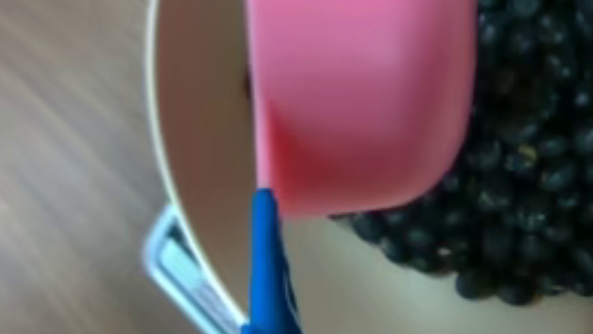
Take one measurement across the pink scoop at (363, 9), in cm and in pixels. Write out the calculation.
Physical size ≈ 4.2 cm
Edge pixels: (248, 14), (474, 5)
Apparent size = √((474 - 248)² + (14 - 5)²) = 226 px
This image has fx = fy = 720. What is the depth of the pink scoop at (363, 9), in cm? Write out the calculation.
Depth = focal length × physical size / apparent size = 720 × 4.2 / 226 = 13.4 cm
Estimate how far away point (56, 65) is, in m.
0.317
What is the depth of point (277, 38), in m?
0.127
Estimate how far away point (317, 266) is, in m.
0.193
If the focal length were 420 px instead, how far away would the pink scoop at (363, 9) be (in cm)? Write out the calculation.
Depth = focal length × physical size / apparent size = 420 × 4.2 / 226 = 7.8 cm
